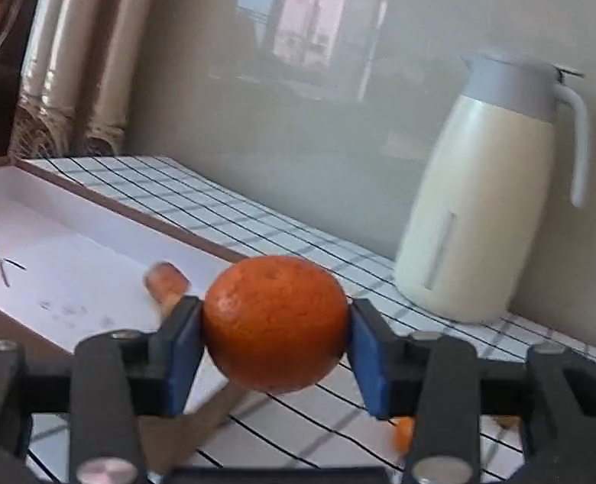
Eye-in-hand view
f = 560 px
The deeper orange mandarin at (276, 324) sits 133 mm from the camera.
Along the camera's viewing axis, the spot at (545, 69) is 499 mm out.
The scene depth at the spot at (54, 210) is 515 mm.
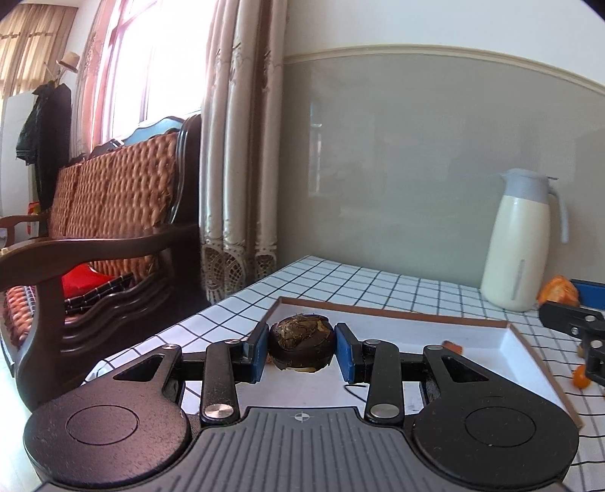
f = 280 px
The spot at (491, 112) sits 467 mm from the camera.
Along the camera's viewing axis, the black-on-white checked tablecloth at (378, 284) is 569 mm out.
The scene depth at the cream jug at (520, 242) is 410 mm.
